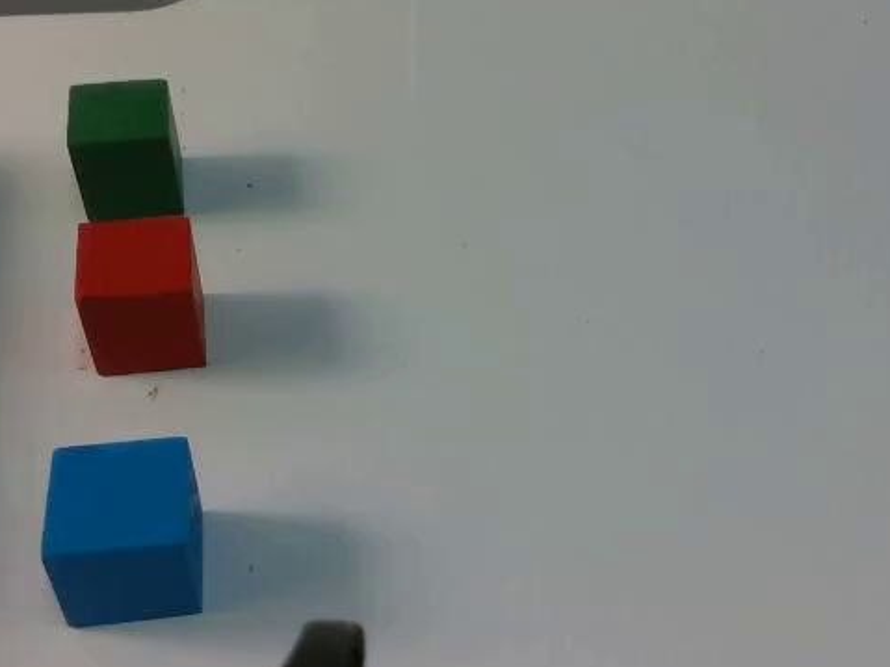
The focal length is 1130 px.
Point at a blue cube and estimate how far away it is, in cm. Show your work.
Pixel: (123, 532)
Opposite edges: (112, 442), (130, 621)
Span in pixels = √((130 − 112)² + (621 − 442)²) = 180 px
Physical span ≈ 6.8 cm
Distance from the camera = focal length × physical span ÷ span in pixels = 1130 × 6.8 ÷ 180 = 42.7 cm
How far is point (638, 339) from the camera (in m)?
0.537
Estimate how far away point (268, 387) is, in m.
0.516
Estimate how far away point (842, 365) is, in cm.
52.8
